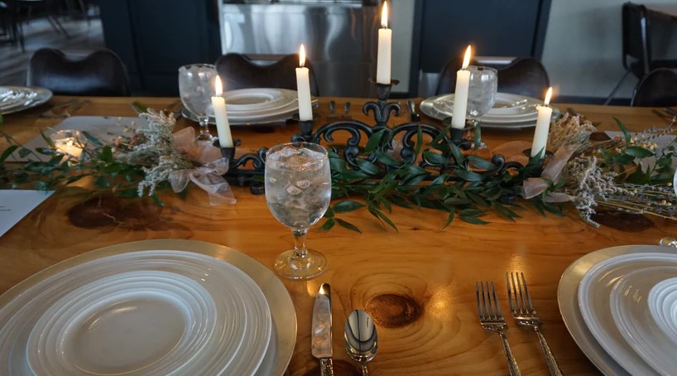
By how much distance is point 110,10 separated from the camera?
352 centimetres

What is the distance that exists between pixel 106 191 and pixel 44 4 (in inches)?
291

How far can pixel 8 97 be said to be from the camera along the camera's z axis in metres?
1.26

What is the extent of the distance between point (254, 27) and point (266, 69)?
1649mm

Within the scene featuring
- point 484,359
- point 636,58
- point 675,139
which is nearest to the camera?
point 484,359

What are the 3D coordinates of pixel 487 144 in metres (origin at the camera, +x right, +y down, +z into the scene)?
(0.33, -0.10, 1.06)

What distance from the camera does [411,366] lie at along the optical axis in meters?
0.49

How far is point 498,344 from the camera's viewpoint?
516mm

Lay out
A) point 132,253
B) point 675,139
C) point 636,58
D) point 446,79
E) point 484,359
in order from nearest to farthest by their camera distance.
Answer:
point 484,359 < point 132,253 < point 675,139 < point 446,79 < point 636,58

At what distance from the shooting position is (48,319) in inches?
18.9

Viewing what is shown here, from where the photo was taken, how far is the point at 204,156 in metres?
0.86

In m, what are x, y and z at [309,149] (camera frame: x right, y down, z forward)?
(-0.04, -0.05, 0.65)

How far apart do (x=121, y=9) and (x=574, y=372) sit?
3.87 m

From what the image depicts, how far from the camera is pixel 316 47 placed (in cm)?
315

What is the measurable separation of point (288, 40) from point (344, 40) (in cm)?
37

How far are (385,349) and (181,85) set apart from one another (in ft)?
2.53

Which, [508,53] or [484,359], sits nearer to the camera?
[484,359]

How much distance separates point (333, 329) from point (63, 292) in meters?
0.31

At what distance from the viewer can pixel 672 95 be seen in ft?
4.78

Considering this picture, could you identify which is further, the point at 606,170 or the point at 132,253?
the point at 606,170

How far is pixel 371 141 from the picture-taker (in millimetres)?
781

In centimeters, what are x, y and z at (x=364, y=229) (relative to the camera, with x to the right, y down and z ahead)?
(4, 7, 74)

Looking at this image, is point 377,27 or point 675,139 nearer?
point 675,139
